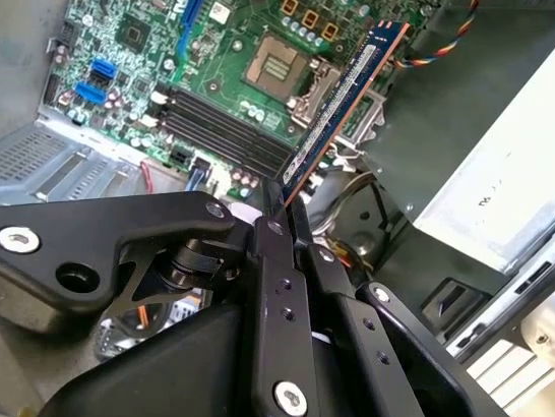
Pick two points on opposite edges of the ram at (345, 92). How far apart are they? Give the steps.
True size ≈ 7.0 cm
Endpoints: (283, 187), (393, 22)
Apparent size = √((393 - 283)² + (187 - 22)²) = 198 px
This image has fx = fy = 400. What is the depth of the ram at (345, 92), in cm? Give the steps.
Depth = focal length · true size / apparent size = 400 · 7.0 / 198 = 14.1 cm
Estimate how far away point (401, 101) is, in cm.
31.5
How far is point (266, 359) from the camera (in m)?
0.068
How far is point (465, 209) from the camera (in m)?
0.233
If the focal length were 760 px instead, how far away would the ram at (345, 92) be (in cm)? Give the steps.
Depth = focal length · true size / apparent size = 760 · 7.0 / 198 = 26.9 cm
